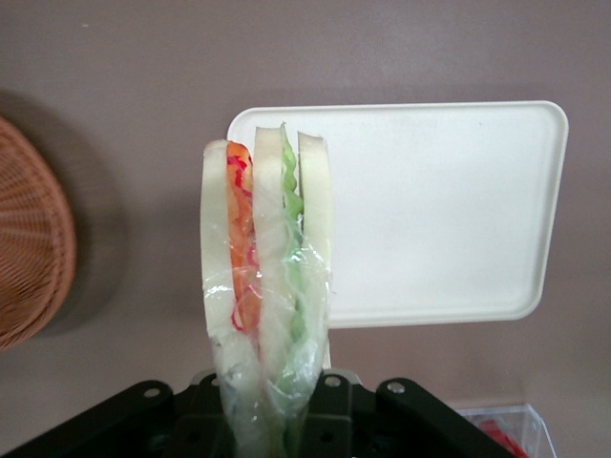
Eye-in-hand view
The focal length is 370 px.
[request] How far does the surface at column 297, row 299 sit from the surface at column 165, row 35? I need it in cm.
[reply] 37.3 cm
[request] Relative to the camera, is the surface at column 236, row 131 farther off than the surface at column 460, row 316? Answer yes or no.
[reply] No
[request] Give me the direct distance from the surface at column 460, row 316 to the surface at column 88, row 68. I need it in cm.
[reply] 52.1 cm
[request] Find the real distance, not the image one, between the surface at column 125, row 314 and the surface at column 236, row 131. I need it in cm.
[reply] 26.9 cm
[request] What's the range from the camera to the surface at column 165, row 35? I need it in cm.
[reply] 37.9 cm
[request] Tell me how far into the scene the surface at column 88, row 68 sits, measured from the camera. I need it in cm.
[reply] 38.5 cm
